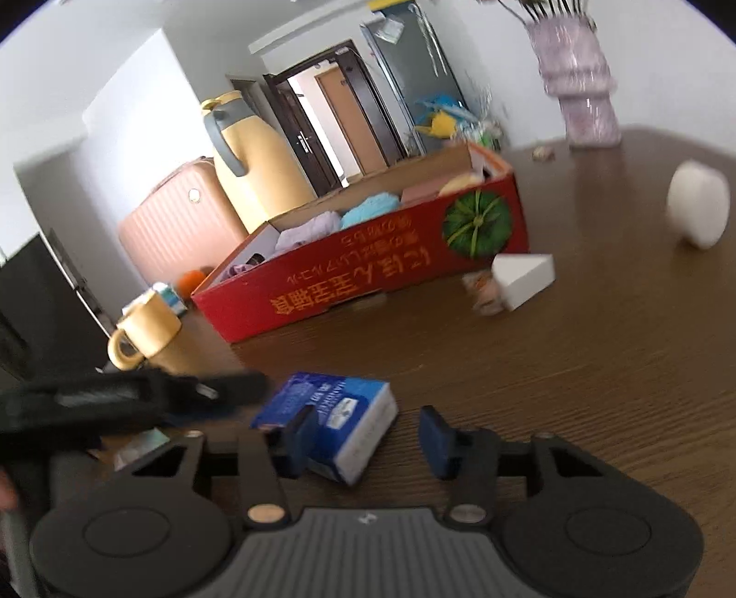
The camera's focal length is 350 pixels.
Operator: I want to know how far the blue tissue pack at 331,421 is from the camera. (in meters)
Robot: 0.151 metres
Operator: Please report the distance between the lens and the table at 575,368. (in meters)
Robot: 0.154 metres
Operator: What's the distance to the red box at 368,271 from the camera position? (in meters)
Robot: 0.291 metres
